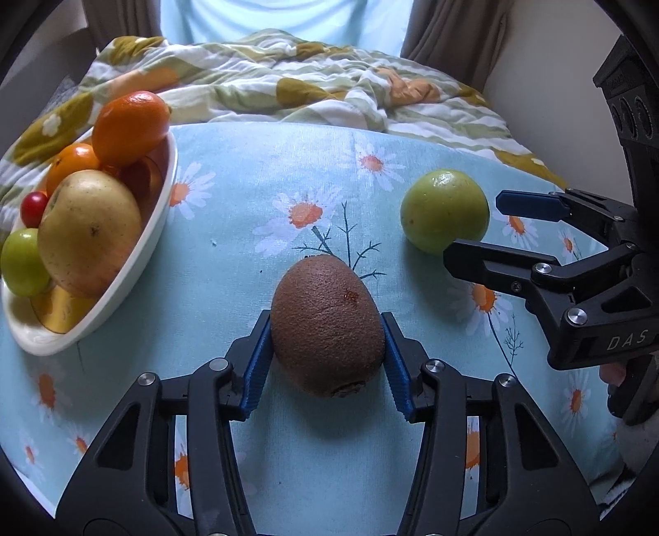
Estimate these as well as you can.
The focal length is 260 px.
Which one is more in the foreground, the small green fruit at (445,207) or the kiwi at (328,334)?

The kiwi, I think.

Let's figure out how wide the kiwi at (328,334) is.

Somewhere near 47 mm.

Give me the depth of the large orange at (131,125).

The camera is 100 mm from the large orange at (131,125).

